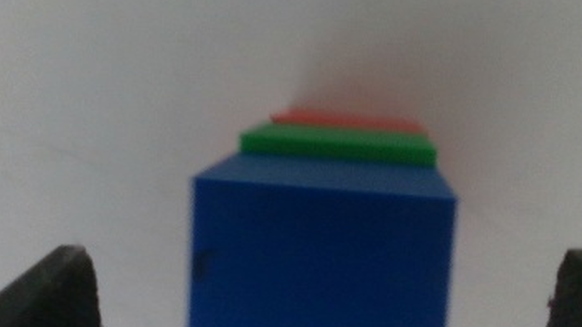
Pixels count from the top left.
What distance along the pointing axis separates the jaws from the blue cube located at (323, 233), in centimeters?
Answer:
2.7 cm
